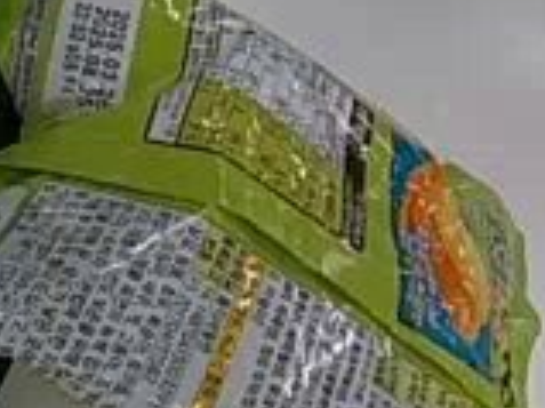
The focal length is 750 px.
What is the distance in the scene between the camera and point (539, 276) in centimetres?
33.3

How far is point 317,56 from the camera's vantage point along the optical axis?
1.020 feet

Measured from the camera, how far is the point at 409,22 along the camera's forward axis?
359 mm

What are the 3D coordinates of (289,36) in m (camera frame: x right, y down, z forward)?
(0.007, -0.069, 0.307)

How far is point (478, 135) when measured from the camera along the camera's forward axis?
352mm

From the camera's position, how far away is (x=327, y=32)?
323mm

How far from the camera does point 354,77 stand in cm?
32.0

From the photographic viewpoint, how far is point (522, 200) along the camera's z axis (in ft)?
1.148

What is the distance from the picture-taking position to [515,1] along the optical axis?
1.382 feet

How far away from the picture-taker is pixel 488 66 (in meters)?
0.380

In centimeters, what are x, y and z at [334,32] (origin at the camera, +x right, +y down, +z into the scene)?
(2.6, -7.4, 32.5)
